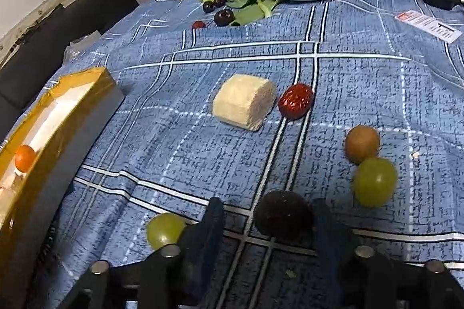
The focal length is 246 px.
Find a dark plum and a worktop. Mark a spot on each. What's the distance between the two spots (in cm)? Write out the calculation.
Dark plum: pixel (283, 214), depth ≈ 11.0 cm
Worktop: pixel (447, 113), depth ≈ 14.0 cm
Offset in the image plane ≈ 13.5 cm
Depth offset = 14.0 − 11.0 = 3.0 cm
Total distance = √(offset in the image plane² + depth offset²) = √(13.5² + 3.0²) = 13.8 cm
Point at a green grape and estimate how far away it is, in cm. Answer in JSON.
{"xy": [165, 231], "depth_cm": 11.3}
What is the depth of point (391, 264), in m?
0.07
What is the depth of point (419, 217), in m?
0.11
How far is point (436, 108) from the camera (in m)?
0.14
